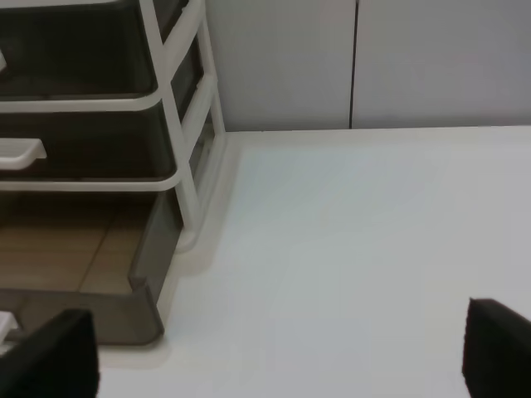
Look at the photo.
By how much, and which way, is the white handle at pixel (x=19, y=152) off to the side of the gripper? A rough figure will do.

20 cm left

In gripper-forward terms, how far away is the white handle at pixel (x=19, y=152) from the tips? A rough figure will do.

Around 32 cm

